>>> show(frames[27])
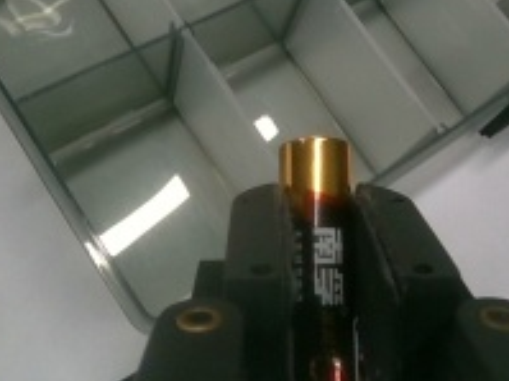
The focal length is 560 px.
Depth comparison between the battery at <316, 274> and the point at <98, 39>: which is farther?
The point at <98, 39> is the farther one.
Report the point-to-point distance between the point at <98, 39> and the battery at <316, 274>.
Estimated: 13.0 cm.
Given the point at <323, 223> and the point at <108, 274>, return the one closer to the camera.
The nearer one is the point at <323, 223>.
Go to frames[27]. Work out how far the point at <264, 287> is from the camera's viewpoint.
It's 7.4 cm away.
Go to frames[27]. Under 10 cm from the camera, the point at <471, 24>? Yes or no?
No
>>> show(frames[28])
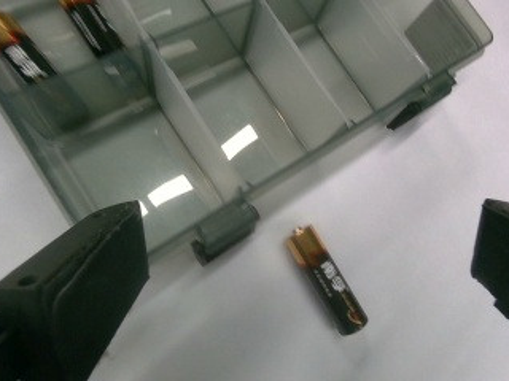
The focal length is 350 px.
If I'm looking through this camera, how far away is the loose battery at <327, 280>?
Maybe 14.4 cm.
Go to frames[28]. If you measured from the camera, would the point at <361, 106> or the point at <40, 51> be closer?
The closer one is the point at <40, 51>.
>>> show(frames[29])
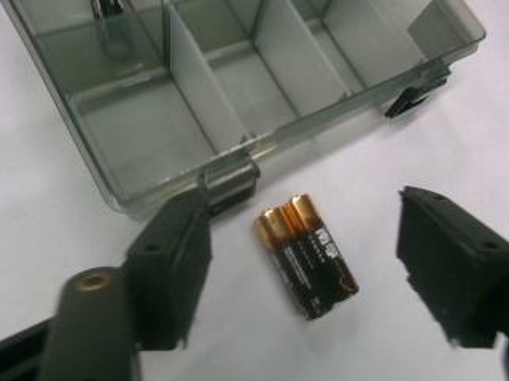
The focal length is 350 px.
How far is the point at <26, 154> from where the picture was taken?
Looks like 14.5 cm.
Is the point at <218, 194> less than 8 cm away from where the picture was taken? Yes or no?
No
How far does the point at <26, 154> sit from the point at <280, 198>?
Estimated: 10.9 cm.
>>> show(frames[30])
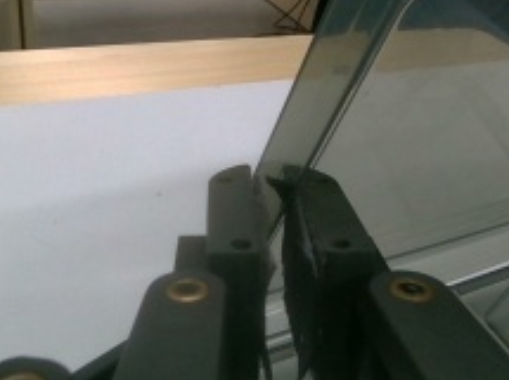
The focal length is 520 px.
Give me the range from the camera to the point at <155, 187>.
Roughly 25.9 cm from the viewpoint.
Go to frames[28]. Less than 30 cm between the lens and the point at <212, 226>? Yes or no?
Yes
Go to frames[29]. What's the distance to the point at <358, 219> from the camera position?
About 17.2 cm.
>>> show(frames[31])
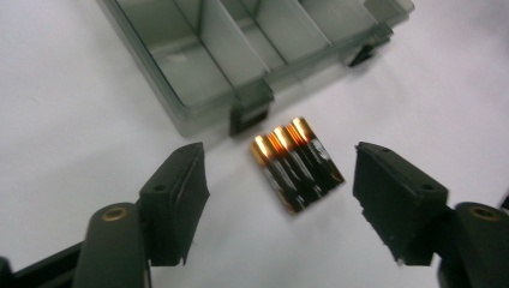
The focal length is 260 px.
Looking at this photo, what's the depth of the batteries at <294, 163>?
Approximately 15.5 cm.
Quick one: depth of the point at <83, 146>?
That's 13.6 cm.
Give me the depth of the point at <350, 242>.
16.1 cm or so.
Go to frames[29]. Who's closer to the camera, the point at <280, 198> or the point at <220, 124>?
The point at <220, 124> is closer.
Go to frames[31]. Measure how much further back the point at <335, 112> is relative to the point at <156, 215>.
That's about 12.9 cm.
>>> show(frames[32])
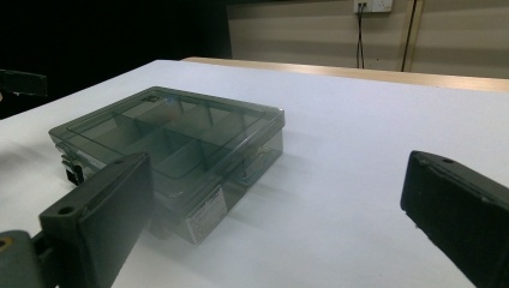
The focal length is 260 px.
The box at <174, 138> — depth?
Close to 23.1 cm.
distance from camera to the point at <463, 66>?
Roughly 124.1 cm.
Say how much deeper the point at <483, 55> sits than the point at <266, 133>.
Around 96.8 cm deeper.
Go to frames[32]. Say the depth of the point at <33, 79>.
25.0 cm or so.
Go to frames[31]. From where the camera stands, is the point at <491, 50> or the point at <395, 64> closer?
The point at <395, 64>, by the look of it.
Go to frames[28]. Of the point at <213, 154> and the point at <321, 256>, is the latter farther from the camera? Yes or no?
Yes
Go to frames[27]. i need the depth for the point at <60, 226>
About 16.8 cm.
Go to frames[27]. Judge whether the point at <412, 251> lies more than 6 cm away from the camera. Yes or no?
Yes
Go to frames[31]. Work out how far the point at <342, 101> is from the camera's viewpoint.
It's 19.9 cm away.
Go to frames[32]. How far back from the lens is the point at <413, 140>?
It's roughly 25.0 cm from the lens.
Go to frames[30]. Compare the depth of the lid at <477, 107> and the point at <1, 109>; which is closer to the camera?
That would be the lid at <477, 107>.
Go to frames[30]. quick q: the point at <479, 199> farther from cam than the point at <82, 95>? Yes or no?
No
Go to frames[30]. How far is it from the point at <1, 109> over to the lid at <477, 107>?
That's roughly 24.4 cm.
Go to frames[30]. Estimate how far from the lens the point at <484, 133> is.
16.1 cm, roughly.
